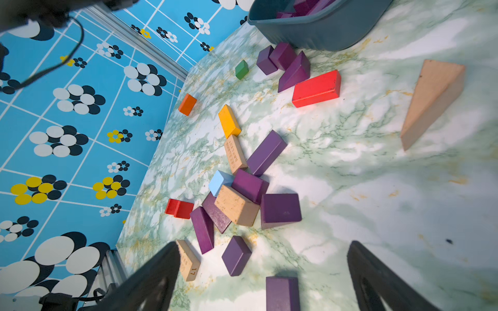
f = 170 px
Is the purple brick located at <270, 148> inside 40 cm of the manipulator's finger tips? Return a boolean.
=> true
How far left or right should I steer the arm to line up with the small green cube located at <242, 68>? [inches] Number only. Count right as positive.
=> -1.5
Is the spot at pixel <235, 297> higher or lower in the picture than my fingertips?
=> lower
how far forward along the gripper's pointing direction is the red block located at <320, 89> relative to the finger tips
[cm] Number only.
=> 16.3
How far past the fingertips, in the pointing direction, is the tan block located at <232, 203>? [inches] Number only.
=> 4.3
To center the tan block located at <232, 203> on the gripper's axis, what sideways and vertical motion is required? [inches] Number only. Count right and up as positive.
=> [-1.4, -2.7]
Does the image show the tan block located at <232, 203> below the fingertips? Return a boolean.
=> false
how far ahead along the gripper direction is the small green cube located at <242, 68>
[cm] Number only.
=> 35.3
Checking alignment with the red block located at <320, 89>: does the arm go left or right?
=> right
